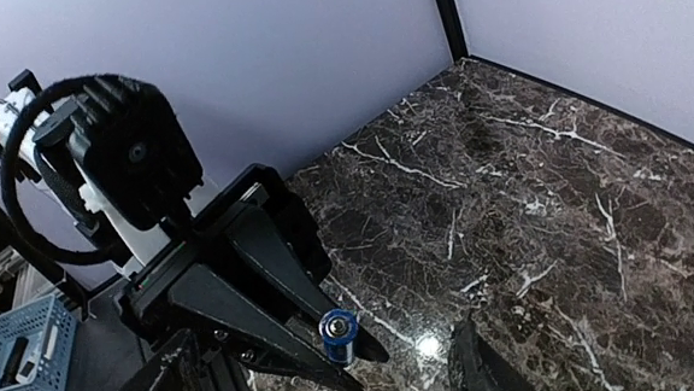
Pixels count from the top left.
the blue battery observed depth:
109 millimetres.
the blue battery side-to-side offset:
4 millimetres right.
